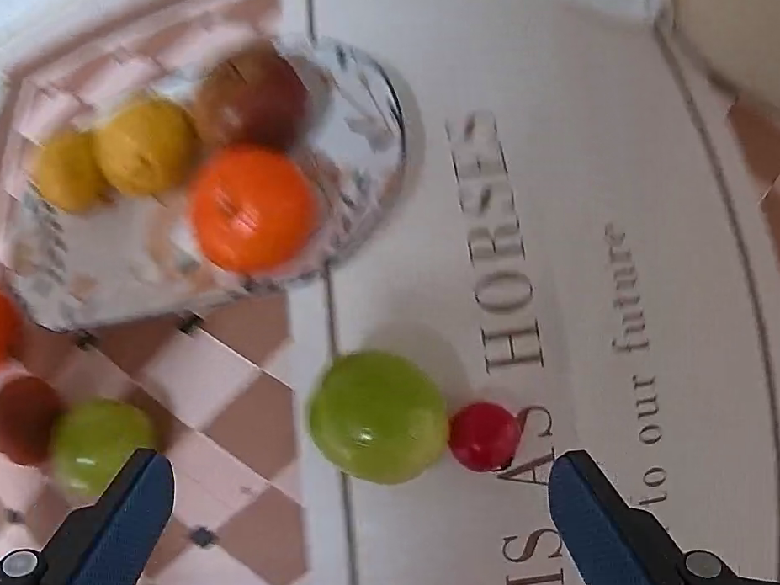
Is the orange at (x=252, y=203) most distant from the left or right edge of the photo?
right
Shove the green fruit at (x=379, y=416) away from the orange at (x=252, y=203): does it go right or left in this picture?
right
